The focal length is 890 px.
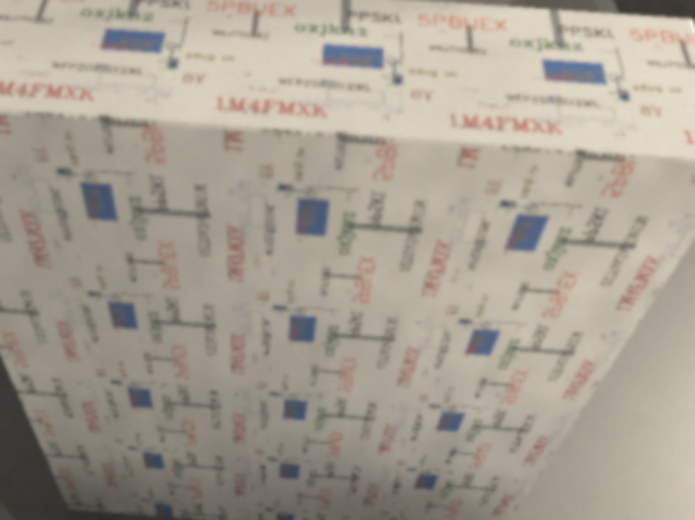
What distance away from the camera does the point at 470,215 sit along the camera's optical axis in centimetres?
24.3

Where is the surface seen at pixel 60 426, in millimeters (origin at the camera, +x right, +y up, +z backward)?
(-118, -68, -361)

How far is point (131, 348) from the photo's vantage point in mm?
307

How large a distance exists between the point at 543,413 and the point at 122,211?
0.582 ft

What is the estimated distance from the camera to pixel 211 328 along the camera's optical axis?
0.967ft

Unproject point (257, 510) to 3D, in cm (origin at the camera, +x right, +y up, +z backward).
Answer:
(-4.3, -11.9, -42.9)

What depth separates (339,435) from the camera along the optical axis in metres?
0.358

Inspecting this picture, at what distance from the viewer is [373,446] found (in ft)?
1.198

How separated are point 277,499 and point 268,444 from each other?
0.196ft

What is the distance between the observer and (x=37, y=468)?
0.449m

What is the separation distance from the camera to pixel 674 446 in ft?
1.610

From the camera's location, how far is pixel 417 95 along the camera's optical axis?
9.02 inches
